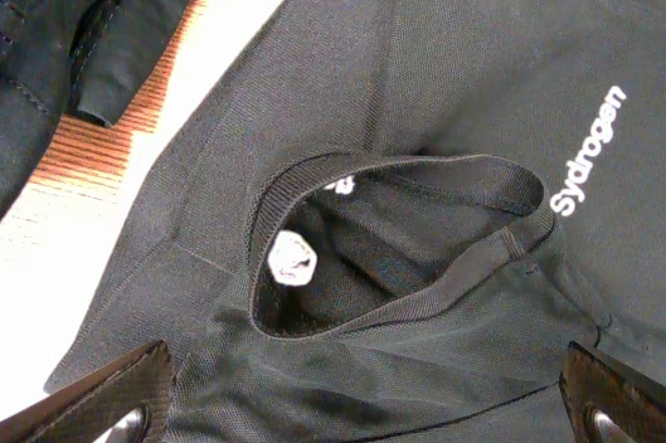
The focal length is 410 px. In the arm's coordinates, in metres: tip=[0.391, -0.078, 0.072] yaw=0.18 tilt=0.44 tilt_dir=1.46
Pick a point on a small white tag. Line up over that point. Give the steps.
Small white tag: at (292, 256)
Where the gripper would land: (347, 301)
Offset right in the image ~ -0.019 m
Offset up in the image ~ 0.021 m
Image right, in the arm's axes = (cos(yaw), sin(yaw)) = (cos(0.18), sin(0.18)) = (0.984, 0.179)
Image up, in the arm's axes = (-sin(yaw), cos(yaw)) = (-0.179, 0.984)
Move = offset right * image right + offset up * image up = -0.019 * (0.984, 0.179) + 0.021 * (-0.179, 0.984) = (-0.022, 0.017) m
Goal = tip + move = (0.391, -0.078) + (-0.022, 0.017) = (0.369, -0.061) m
Length of the move = sqrt((-0.022)**2 + 0.017**2) = 0.028 m
Already lined up (within 0.02 m)? 0.028 >= 0.02, so no
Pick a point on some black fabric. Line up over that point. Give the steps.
Black fabric: at (66, 47)
Where the gripper would land: (347, 301)
Offset right in the image ~ -0.092 m
Offset up in the image ~ 0.087 m
Image right, in the arm's axes = (cos(yaw), sin(yaw)) = (cos(0.18), sin(0.18)) = (0.984, 0.179)
Image up, in the arm's axes = (-sin(yaw), cos(yaw)) = (-0.179, 0.984)
Move = offset right * image right + offset up * image up = -0.092 * (0.984, 0.179) + 0.087 * (-0.179, 0.984) = (-0.106, 0.069) m
Goal = tip + move = (0.391, -0.078) + (-0.106, 0.069) = (0.285, -0.009) m
Length of the move = sqrt((-0.106)**2 + 0.069**2) = 0.126 m
Already lined up (within 0.02 m)? 0.126 >= 0.02, so no
